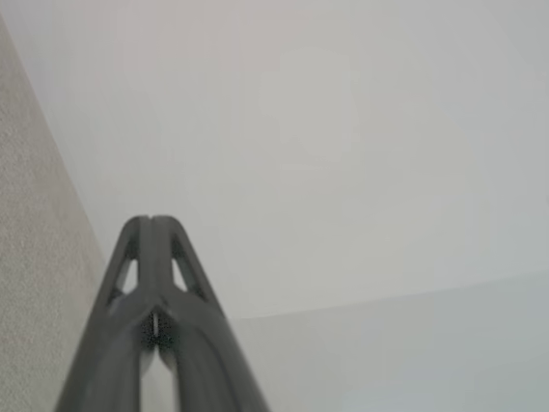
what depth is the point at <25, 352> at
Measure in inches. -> around 10.7 inches
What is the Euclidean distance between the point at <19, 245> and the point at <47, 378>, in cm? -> around 9.0 centimetres
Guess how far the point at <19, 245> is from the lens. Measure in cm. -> around 28.3 centimetres
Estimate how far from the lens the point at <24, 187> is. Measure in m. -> around 0.308 metres
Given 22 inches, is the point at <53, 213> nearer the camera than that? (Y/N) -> Y
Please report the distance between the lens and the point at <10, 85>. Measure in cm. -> around 31.9 centimetres
